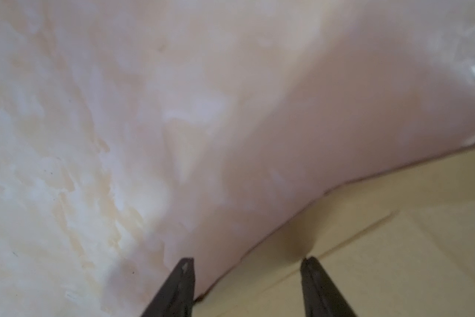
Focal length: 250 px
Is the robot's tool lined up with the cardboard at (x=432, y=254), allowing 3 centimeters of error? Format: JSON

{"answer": false}

